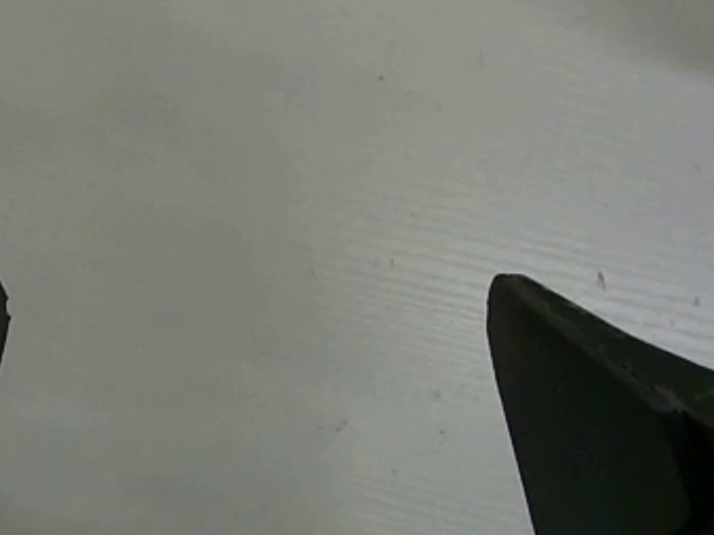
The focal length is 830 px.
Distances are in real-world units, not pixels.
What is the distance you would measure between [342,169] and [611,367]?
0.544 ft

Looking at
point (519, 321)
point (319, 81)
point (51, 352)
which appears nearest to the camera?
point (519, 321)

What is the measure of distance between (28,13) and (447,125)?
141 mm

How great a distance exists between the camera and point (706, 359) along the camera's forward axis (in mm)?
260

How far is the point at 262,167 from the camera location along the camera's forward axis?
0.835ft

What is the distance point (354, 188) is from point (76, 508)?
4.85 inches

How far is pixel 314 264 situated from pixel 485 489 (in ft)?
0.27

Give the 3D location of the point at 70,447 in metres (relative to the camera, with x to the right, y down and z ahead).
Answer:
(-0.081, 0.051, 0.231)

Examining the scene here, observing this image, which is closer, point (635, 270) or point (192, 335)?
point (192, 335)

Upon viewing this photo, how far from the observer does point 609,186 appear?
0.879 ft

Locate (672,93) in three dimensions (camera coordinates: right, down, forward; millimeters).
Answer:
(104, -58, 278)

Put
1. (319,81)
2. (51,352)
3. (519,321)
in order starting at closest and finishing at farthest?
(519,321)
(51,352)
(319,81)

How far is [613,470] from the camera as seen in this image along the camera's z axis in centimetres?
10.1

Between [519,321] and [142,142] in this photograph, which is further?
[142,142]

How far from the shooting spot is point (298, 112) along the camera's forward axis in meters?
0.26

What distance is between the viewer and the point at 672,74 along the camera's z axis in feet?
0.92

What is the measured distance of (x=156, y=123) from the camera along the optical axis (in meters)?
0.25

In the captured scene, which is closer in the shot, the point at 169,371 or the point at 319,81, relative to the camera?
the point at 169,371

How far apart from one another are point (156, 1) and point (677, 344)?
197 millimetres

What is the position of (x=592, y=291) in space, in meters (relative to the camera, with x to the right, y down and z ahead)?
(0.072, 0.007, 0.260)

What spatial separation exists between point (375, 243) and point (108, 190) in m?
0.08

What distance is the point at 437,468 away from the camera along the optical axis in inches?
9.57

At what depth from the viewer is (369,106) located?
263 millimetres
